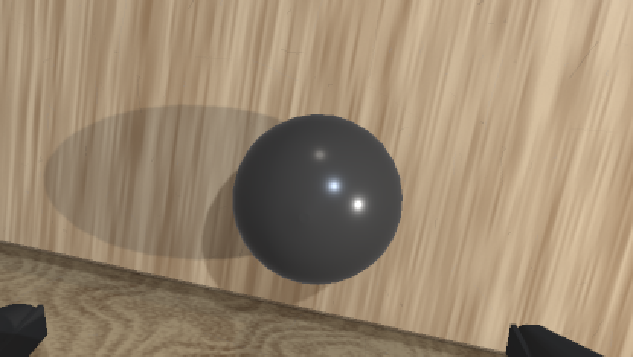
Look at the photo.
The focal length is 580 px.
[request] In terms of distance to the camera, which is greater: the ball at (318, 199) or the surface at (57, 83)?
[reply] The surface at (57, 83)
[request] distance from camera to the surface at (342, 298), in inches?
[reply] Roughly 9.9 in
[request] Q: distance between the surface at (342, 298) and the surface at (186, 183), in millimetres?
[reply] Roughly 84 mm
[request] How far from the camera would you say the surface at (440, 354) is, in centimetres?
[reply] Roughly 26.9 cm
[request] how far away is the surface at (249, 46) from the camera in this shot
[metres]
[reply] Roughly 0.240 m
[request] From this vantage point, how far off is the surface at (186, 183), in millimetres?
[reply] Roughly 253 mm
